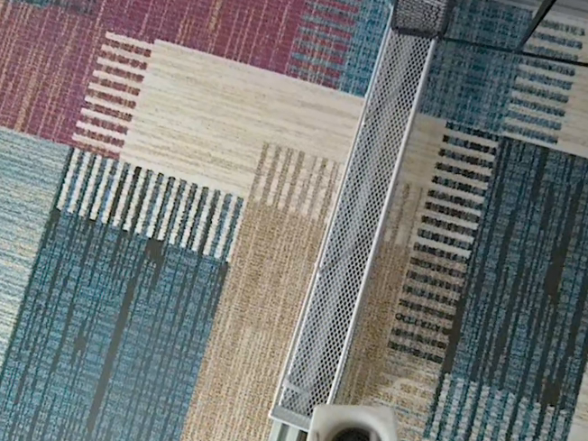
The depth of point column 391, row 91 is 63.2 cm.
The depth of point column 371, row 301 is 66.0 cm.
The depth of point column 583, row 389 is 61.3 cm.
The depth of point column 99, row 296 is 68.6 cm.
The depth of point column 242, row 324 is 66.4 cm.
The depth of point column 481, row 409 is 62.2 cm.
